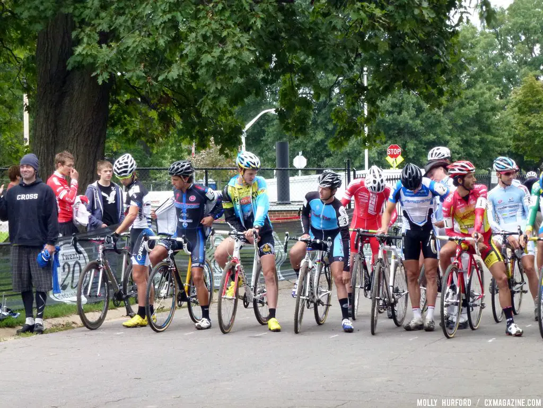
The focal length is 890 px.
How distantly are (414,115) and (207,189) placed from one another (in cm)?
4952

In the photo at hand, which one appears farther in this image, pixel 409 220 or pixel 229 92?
pixel 229 92

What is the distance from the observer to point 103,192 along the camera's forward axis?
1254 cm

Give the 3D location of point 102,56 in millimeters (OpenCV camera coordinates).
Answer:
(-2635, -2304, 13836)

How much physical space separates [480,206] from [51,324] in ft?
17.8

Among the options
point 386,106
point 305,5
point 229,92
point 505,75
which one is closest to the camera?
point 229,92

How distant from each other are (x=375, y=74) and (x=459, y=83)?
9.40 ft

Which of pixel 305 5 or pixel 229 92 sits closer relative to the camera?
pixel 229 92

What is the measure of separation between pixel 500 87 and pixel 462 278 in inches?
2455

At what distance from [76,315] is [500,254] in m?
5.48

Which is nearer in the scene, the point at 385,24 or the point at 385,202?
the point at 385,202

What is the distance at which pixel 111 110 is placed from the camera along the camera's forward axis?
19.3 m

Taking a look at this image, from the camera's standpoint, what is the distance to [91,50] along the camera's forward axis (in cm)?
1395

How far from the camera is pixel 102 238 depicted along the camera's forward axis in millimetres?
10992

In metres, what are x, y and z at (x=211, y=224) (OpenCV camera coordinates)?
(-0.72, 0.25, 10.65)

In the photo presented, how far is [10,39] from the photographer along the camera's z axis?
747 inches

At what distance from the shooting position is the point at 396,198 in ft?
33.9

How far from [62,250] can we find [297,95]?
7326mm

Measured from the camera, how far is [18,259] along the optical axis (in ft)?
34.4

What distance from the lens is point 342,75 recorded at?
51.9ft

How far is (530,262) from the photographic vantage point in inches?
443

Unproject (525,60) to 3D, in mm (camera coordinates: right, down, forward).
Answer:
(22566, -12709, 78875)

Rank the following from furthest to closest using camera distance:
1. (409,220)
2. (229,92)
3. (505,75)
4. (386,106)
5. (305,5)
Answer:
(505,75) → (386,106) → (305,5) → (229,92) → (409,220)
